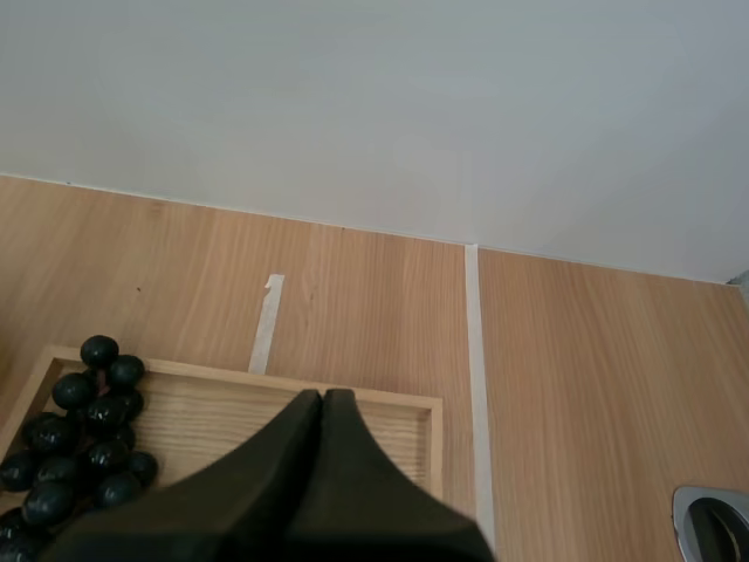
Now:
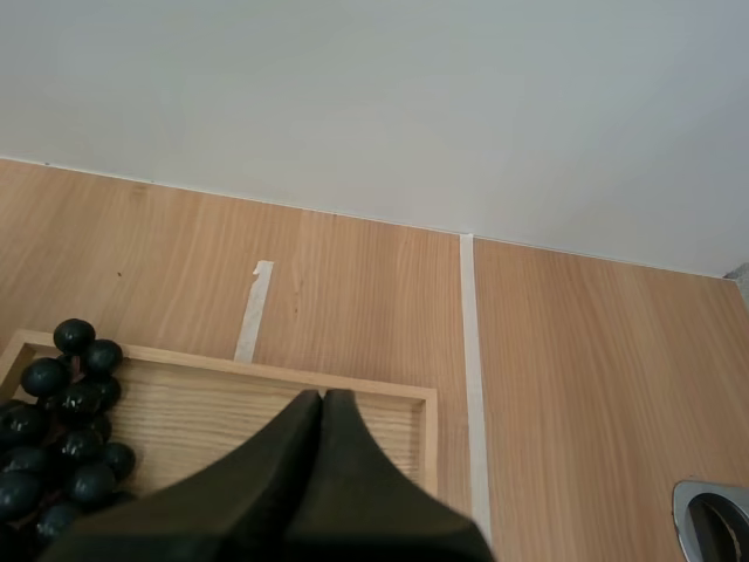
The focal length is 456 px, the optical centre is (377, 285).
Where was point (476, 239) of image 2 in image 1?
[481, 249]
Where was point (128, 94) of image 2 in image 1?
[145, 119]
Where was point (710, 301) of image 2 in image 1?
[713, 307]
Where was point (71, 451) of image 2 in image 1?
[100, 460]
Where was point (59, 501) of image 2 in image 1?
[90, 508]
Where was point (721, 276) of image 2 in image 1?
[724, 282]
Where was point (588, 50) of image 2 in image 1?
[584, 73]
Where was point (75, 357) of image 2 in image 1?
[100, 371]
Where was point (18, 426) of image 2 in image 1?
[51, 438]
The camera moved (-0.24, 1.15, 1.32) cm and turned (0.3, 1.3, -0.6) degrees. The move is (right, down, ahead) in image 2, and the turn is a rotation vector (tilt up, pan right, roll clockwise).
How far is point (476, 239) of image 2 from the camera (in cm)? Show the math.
Match in image 1: (481, 249)
Lens distortion: small
Without the rotation = (481, 249) rotated by (-0.3, -1.3, 0.6) degrees = (470, 253)
Shift in y = 253 - 239 = 14 px
Pixels from centre = 253 - 285 = -32 px
Depth = (focal length · move down - pixels from centre · move ahead) / shift = (456 · 1.15 - (-32) · 1.32) / 14 = (524.4 - (-42.24)) / 14 = 566.64 / 14 = 40.5 cm
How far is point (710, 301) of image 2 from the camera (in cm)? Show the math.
Match in image 1: (713, 307)
Lens distortion: small
Without the rotation = (713, 307) rotated by (-0.3, -1.3, 0.6) degrees = (697, 312)
Shift in x = 697 - 710 = -13 px
Pixels from centre = 697 - 377 = 320 px
Depth = (focal length · move right - pixels from centre · move ahead) / shift = (456 · (-0.24) - 320 · 1.32) / (-13) = (-109.44 - 422.4) / (-13) = -531.84 / (-13) = 40.9 cm
